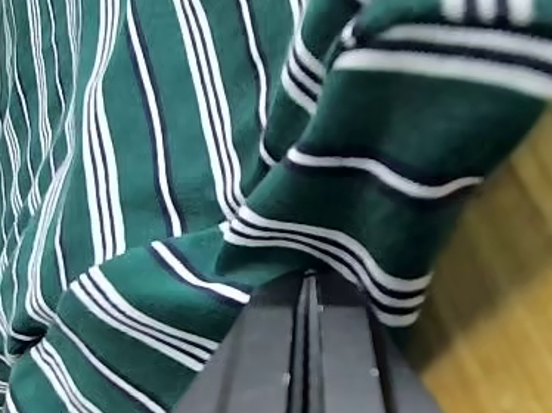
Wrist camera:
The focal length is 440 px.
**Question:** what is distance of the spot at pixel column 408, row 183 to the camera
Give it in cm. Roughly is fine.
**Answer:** Roughly 7 centimeters

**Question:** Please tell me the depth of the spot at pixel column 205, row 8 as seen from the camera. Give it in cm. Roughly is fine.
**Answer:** Roughly 13 centimeters

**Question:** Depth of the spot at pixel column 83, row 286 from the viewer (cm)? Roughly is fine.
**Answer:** Roughly 12 centimeters

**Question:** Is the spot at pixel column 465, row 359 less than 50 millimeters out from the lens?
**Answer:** No

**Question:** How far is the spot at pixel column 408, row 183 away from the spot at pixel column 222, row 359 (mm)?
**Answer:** Roughly 40 millimeters

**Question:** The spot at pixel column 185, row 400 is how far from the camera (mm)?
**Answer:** Roughly 62 millimeters

